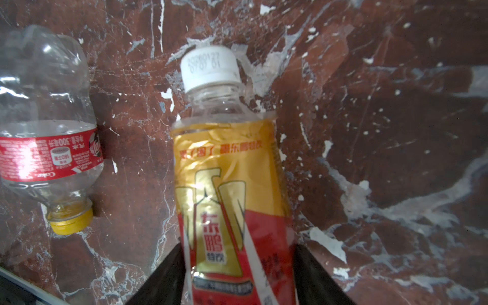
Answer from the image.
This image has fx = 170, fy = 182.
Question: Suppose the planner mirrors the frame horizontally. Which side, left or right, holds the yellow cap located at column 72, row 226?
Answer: right

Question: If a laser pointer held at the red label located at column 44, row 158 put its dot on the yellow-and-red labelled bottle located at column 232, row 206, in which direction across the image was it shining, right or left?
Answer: right

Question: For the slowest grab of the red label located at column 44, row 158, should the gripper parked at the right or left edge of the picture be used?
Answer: right

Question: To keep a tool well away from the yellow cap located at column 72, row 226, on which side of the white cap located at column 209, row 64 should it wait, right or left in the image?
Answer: right

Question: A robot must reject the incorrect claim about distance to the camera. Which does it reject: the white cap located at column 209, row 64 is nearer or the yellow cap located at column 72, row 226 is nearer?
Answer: the yellow cap is nearer

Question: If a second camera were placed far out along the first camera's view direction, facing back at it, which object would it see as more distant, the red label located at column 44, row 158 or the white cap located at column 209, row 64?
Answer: the white cap

